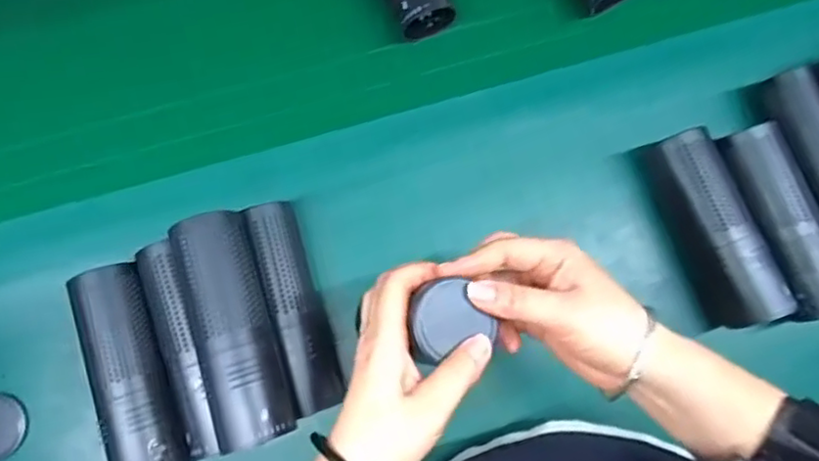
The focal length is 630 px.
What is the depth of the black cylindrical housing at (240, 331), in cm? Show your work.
Edges: (205, 212), (260, 444)
True size ≈ 17.3 cm
Size in the image = √((260 - 205)² + (444 - 212)²) = 238 px
Depth = focal length · true size / size in the image = 630 · 17.3 / 238 = 45.8 cm
